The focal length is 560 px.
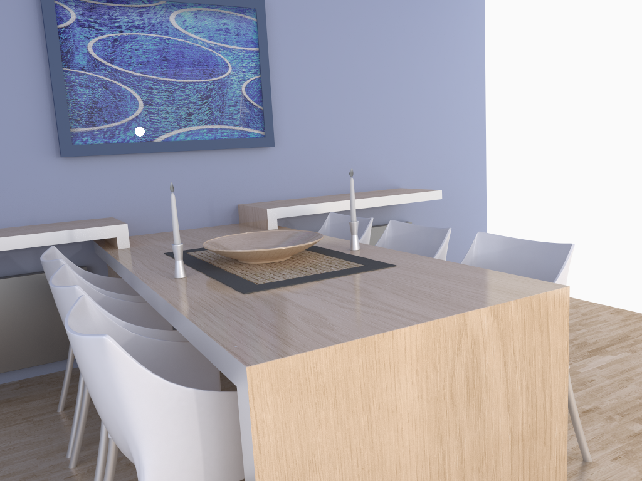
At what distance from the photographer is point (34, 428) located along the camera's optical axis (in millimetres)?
2478

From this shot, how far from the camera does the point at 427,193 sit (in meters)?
3.72

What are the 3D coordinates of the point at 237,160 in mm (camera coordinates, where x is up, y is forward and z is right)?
(507, 3529, -527)

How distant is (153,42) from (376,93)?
1.59 metres

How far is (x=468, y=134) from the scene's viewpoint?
445 centimetres

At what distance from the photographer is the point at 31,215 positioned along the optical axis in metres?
2.99

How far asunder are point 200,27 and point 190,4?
0.13 m

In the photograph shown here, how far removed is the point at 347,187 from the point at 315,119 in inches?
20.8

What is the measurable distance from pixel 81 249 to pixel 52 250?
2.14 feet

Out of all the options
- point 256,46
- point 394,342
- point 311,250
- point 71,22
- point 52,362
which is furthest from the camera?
point 256,46

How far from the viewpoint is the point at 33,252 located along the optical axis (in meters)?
3.02

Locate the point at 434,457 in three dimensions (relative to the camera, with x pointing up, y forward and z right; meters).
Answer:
(-0.56, 1.42, 0.29)

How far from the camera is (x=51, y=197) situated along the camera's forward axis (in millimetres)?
3032

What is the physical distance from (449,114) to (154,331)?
3.24 m

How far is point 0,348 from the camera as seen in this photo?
2920 millimetres

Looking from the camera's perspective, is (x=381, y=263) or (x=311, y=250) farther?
(x=311, y=250)

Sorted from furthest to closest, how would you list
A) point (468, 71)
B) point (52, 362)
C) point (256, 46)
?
point (468, 71), point (256, 46), point (52, 362)

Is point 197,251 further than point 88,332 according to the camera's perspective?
Yes

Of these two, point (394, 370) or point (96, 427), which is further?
point (96, 427)

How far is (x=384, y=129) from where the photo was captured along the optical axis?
13.3ft

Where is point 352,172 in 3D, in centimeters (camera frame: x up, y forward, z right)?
(29, 234, 13)

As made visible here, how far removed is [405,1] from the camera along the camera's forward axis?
4.01 m

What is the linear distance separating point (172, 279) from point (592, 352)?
7.40ft
